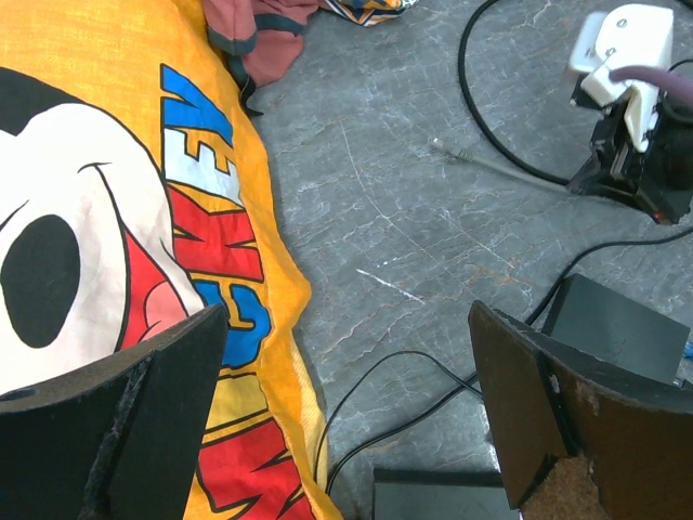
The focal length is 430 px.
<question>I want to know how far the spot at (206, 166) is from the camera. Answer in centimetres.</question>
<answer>Maybe 29.4 cm.</answer>
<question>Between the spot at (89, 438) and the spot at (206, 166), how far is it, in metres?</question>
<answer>Approximately 0.248 m.</answer>
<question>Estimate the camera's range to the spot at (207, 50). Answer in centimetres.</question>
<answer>Maybe 34.9 cm.</answer>
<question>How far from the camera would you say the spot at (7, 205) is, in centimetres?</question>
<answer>22.6 cm or so.</answer>
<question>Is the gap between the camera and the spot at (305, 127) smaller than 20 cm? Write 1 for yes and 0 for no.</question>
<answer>0</answer>
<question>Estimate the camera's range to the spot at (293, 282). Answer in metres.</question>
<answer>I'd estimate 0.323 m.</answer>
